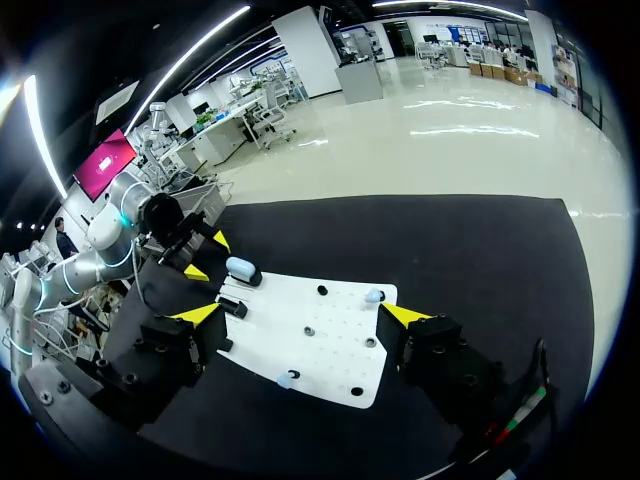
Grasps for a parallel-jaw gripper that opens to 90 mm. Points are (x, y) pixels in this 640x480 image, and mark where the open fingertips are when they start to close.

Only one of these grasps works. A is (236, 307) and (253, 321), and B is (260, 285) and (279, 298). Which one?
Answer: A

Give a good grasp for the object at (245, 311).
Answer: [[239, 327], [253, 300]]

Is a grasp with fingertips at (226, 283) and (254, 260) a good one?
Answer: Yes

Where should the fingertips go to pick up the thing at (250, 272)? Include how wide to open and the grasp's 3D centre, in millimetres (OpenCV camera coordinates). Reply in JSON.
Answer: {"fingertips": [[236, 288], [255, 261]], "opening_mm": 58, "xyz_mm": [-104, 69, 341]}

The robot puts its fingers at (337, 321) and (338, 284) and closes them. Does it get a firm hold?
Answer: No

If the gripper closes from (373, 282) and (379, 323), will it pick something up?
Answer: Yes

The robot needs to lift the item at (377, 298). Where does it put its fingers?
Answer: [[373, 284], [376, 322]]

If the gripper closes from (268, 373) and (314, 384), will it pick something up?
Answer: Yes

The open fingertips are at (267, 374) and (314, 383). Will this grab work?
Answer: Yes

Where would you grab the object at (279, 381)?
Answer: [[285, 395], [292, 363]]

